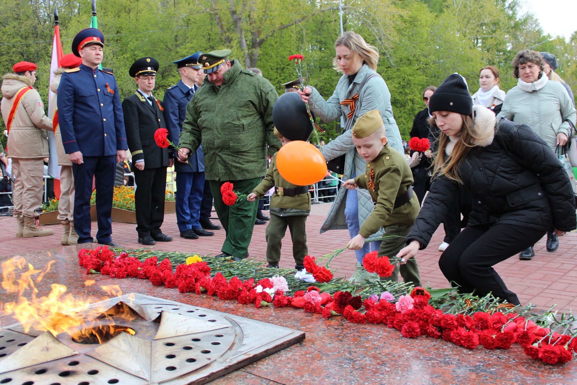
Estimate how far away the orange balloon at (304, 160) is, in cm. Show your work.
Endpoints: (275, 163), (326, 163)
True span ≈ 31.5 cm
Span in the image = 326 - 275 = 51 px
Focal length ≈ 520 px
Depth = focal length * true span / span in the image = 520 * 31.5 / 51 = 321.2 cm
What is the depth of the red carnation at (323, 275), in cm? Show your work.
Endpoints: (312, 275), (333, 275)
True span ≈ 11.7 cm
Span in the image = 333 - 312 = 21 px
Depth = focal length * true span / span in the image = 520 * 11.7 / 21 = 289.7 cm
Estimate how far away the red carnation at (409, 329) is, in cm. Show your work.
Endpoints: (401, 329), (420, 329)
True span ≈ 9.3 cm
Span in the image = 420 - 401 = 19 px
Depth = focal length * true span / span in the image = 520 * 9.3 / 19 = 254.5 cm
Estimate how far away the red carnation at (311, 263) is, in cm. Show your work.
Endpoints: (306, 255), (313, 273)
True span ≈ 11.0 cm
Span in the image = sqrt((313 - 306)^2 + (273 - 255)^2) = 19 px
Depth = focal length * true span / span in the image = 520 * 11.0 / 19 = 301.1 cm
